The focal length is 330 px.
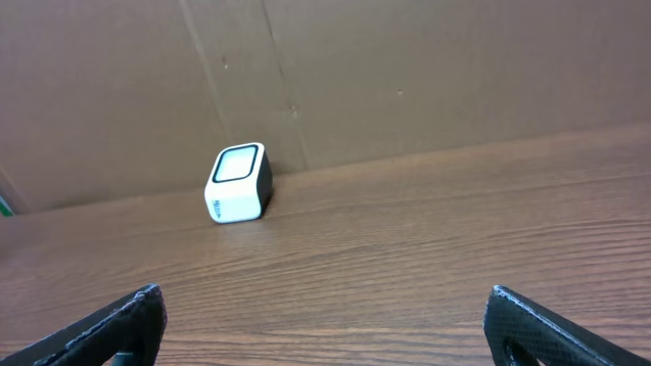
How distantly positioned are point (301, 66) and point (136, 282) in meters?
0.424

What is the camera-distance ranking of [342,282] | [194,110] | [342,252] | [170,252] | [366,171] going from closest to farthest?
[342,282], [342,252], [170,252], [366,171], [194,110]

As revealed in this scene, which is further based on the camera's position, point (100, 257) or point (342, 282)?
point (100, 257)

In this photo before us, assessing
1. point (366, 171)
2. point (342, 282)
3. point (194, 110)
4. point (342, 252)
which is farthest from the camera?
point (194, 110)

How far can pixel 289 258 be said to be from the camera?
42.2 cm

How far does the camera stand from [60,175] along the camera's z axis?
30.92 inches

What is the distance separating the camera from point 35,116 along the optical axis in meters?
0.719

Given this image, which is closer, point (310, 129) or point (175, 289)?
point (175, 289)

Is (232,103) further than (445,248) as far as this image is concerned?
Yes

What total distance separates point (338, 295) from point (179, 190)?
1.715ft

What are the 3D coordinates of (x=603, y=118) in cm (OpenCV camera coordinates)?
(45.6, -10.6, 54.1)

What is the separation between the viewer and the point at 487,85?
546mm

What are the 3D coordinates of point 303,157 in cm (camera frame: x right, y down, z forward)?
(-4.5, -5.0, 65.9)

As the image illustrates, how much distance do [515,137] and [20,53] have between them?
0.963 m

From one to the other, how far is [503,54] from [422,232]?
13.03 inches

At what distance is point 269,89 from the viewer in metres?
0.606

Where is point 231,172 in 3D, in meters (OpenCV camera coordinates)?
(-0.154, -0.018, 0.543)

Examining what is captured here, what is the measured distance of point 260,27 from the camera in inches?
22.01

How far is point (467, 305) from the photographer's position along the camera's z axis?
301 mm

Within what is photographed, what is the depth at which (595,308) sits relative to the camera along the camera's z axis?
0.890 feet

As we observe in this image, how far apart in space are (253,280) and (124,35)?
525mm

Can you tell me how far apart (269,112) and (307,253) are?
1.026 feet

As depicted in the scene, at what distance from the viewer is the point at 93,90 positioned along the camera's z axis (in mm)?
666
